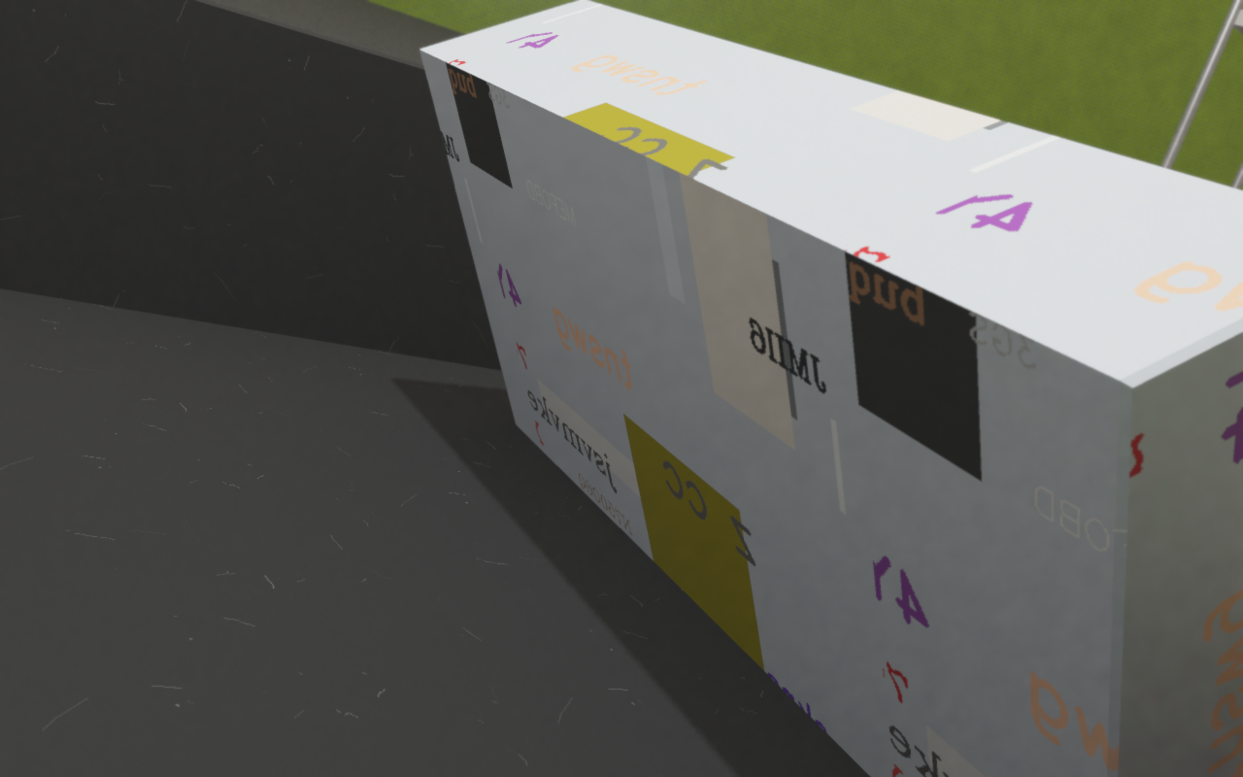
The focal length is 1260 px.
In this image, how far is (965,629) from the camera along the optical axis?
153mm

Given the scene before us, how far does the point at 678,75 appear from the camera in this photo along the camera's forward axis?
21.3 cm

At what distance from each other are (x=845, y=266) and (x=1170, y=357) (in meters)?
0.041

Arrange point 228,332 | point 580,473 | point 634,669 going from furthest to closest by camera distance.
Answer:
point 228,332, point 580,473, point 634,669

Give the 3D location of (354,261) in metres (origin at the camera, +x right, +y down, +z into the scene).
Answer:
(-0.067, -0.032, 0.314)

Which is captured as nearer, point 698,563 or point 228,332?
point 698,563

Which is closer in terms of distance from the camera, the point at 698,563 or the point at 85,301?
the point at 698,563

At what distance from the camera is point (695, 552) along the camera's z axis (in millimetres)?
227

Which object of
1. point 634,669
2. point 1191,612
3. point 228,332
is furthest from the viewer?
point 228,332

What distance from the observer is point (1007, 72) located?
11.314 ft

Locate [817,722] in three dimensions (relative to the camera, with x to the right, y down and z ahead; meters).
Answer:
(0.032, 0.055, 0.206)

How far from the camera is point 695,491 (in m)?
0.215

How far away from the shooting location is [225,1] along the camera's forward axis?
4.831 feet

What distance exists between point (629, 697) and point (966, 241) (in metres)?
0.092

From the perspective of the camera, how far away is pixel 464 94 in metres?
0.244

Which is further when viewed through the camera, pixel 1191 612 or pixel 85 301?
pixel 85 301

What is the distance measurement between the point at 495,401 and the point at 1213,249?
210mm

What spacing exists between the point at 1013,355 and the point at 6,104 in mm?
225

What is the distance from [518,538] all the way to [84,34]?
0.466ft

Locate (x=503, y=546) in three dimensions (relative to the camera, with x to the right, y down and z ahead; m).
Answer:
(-0.022, 0.029, 0.233)

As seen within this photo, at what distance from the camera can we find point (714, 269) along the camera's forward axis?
17.6 cm

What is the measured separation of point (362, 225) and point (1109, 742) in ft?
0.738

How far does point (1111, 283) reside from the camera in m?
0.127
